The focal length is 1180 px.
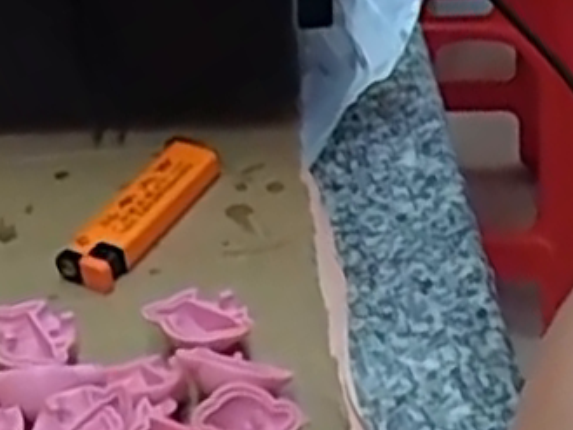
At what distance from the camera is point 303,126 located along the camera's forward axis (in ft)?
1.719

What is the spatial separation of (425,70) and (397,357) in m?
0.203

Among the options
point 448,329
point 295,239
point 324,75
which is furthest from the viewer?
point 324,75

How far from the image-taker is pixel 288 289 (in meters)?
0.437

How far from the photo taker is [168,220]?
464mm

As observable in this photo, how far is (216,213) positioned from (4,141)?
4.43 inches

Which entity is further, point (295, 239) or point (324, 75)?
point (324, 75)

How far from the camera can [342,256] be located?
456 millimetres

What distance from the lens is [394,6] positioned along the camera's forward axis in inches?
21.44

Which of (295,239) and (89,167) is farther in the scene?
(89,167)

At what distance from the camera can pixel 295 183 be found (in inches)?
19.51

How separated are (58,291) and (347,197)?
12.4 cm

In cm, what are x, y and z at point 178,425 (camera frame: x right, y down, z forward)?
(-3.3, 6.5, 36.7)

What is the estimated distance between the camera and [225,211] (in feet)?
1.572

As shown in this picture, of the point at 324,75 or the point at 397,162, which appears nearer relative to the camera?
the point at 397,162

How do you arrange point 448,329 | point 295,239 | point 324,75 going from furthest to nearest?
point 324,75, point 295,239, point 448,329

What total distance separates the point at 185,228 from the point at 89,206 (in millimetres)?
51

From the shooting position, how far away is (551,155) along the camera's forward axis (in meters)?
1.492

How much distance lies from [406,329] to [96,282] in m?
0.116

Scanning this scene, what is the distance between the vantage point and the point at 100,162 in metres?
0.516

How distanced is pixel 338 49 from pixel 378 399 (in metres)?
0.221

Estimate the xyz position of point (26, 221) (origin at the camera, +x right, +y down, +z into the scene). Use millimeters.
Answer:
(-103, 3, 478)

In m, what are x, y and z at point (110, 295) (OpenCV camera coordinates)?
(-0.065, 0.030, 0.442)
